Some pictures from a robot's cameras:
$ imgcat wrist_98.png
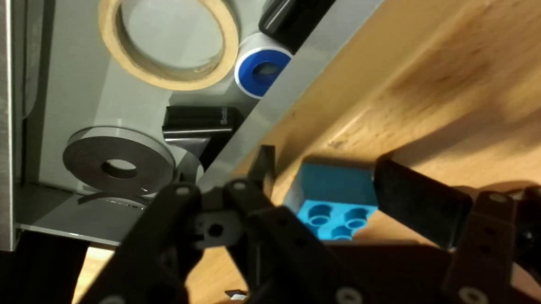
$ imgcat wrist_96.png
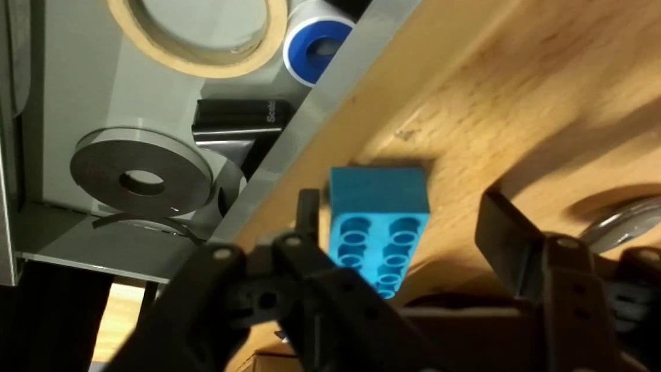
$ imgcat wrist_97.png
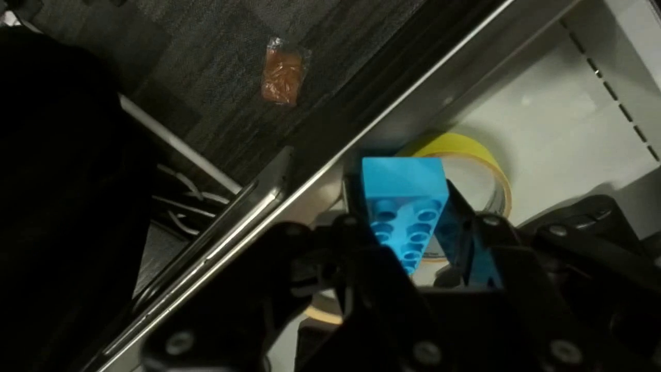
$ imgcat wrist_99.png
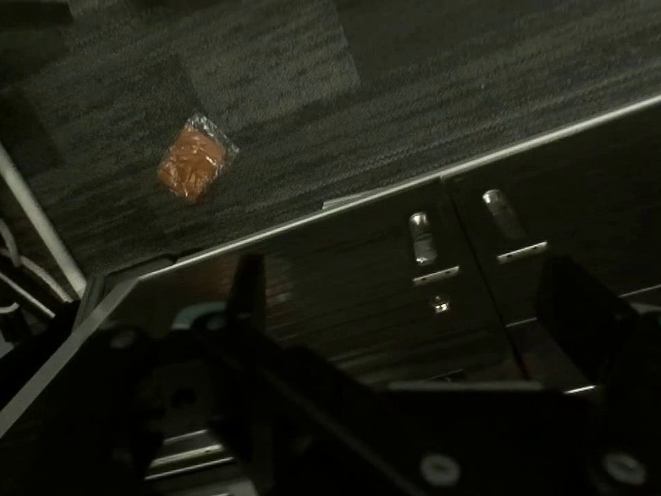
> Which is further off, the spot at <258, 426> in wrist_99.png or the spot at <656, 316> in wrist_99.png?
the spot at <656, 316> in wrist_99.png
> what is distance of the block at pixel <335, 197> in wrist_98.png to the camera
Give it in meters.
0.141 meters
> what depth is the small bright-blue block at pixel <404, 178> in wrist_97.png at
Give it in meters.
0.156 meters
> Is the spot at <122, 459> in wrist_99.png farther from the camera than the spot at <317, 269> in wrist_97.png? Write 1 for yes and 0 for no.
0
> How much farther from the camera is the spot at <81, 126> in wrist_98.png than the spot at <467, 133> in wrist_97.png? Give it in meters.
0.130 meters
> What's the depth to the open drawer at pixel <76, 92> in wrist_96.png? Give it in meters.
0.351 meters
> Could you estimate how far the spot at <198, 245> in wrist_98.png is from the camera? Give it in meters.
0.117 meters
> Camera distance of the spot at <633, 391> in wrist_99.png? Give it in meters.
0.088 meters
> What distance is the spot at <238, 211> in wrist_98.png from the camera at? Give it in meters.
0.110 meters
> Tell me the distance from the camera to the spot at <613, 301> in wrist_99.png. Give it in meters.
0.131 meters
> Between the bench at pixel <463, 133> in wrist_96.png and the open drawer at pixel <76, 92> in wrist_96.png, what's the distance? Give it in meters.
0.334 meters
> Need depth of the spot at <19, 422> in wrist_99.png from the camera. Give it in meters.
0.588 meters
